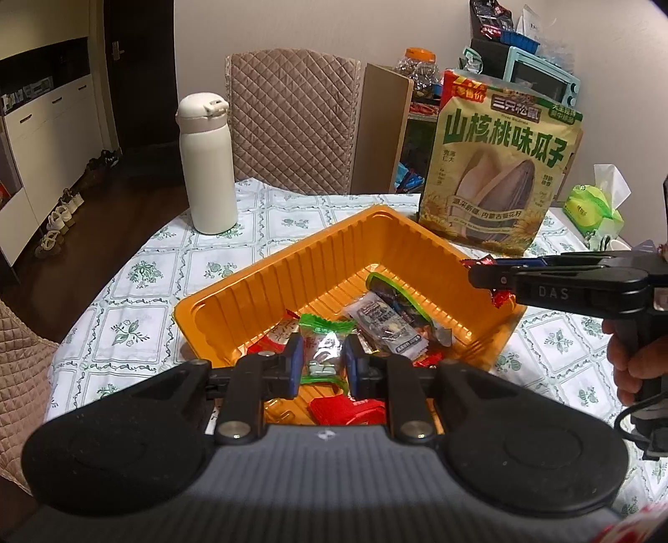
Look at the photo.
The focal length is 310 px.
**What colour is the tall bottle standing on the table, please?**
Off-white

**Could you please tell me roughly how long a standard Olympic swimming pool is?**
50 metres

**Distance of the point at (535,86) from the lens, in centimetres? Leave out the unit.**
88.3

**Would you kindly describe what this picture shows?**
A black gripper reaches towards an orange basket of wrapped snacks on a patterned tablecloth, with a bottle and a large food bag behind it and a hand holding another black gripper on the right.

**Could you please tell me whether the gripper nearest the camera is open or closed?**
The gripper is open.

**Is the snacks located at (388,322) in excess of 13 cm from the lens?**
yes

